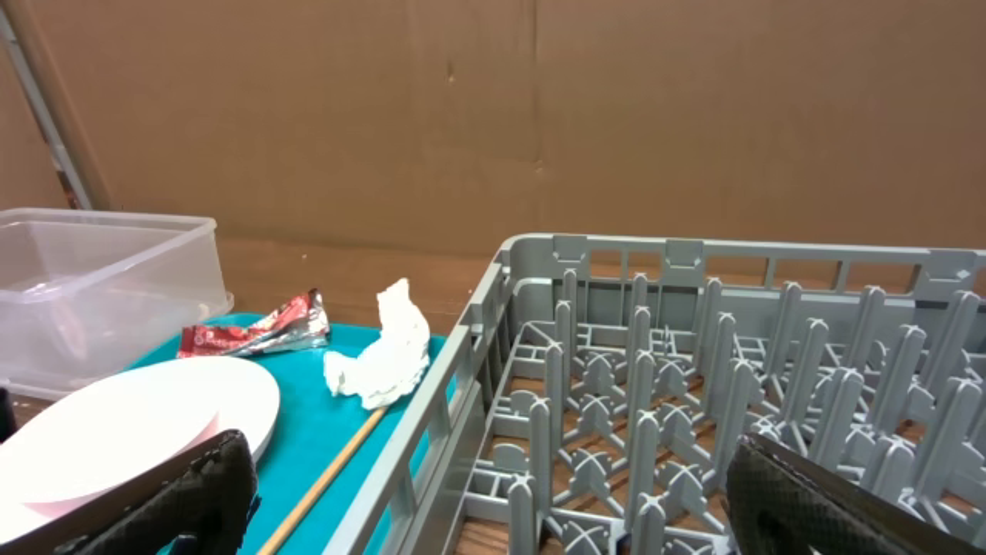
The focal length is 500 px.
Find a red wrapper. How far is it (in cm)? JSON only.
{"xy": [293, 329], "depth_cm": 46.6}
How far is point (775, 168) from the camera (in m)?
0.511
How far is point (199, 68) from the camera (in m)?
0.695
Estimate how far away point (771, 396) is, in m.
0.369
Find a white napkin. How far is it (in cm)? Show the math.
Pixel: (378, 376)
Edges: (349, 393), (421, 313)
Size in pixels = √((421 - 349)² + (393 - 313)²) = 108 px
Actual size ≈ 9.0 cm
Distance = focal length · actual size / size in pixels = 500 · 9.0 / 108 = 41.7 cm
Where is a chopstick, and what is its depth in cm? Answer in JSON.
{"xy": [324, 483], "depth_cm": 32.0}
